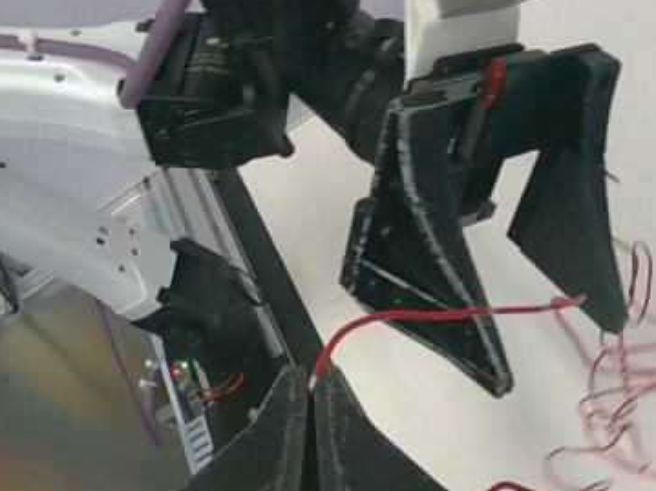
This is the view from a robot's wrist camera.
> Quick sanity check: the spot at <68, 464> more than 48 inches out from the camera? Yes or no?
no
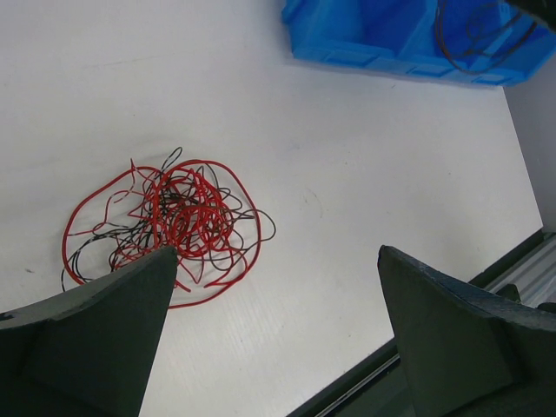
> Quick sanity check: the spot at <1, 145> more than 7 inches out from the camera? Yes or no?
yes
